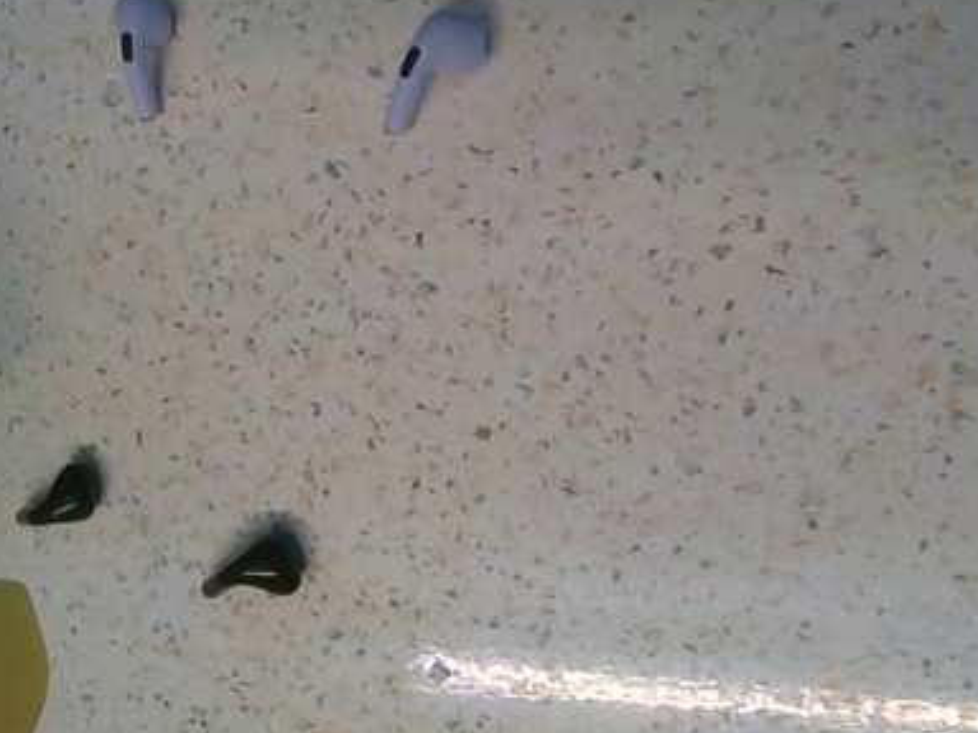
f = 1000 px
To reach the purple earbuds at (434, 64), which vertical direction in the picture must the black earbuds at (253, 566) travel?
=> up
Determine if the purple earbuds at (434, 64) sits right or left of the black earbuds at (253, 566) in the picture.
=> right
